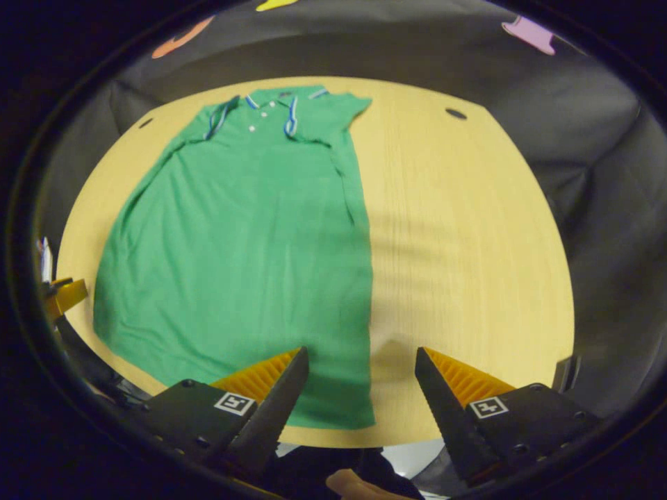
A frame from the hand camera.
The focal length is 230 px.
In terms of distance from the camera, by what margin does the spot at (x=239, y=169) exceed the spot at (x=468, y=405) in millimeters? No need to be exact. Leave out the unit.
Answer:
185
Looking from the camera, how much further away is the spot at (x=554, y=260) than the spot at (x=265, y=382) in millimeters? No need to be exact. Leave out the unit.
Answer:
113
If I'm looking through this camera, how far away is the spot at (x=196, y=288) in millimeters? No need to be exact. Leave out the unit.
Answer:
177
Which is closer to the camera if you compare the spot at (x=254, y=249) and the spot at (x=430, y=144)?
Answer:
spot at (x=254, y=249)
